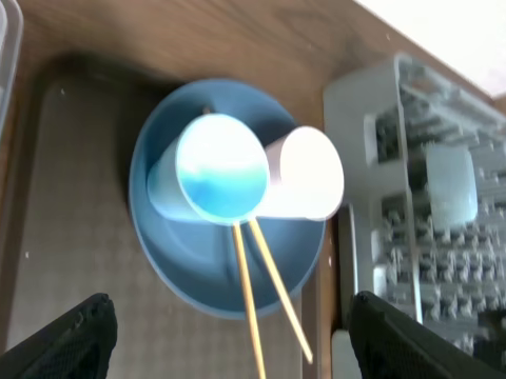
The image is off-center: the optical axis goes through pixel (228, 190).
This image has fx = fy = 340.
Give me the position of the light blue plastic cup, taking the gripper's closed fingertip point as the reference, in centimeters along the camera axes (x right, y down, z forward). (-1.6, -4.7, 19.2)
